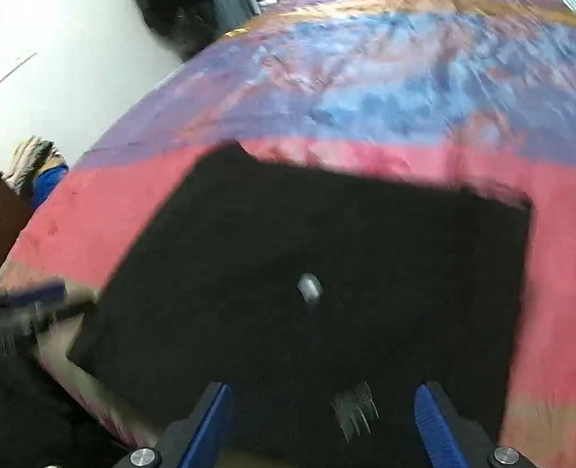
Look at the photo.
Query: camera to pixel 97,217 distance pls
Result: 49.5 centimeters or so.
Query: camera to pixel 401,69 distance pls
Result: 49.6 centimeters or so.
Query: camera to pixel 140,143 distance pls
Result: 64.4 centimeters or so.
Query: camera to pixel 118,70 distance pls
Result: 205.9 centimeters or so.
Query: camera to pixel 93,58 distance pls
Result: 186.3 centimeters or so.
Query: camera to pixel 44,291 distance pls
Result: 25.6 centimeters or so.
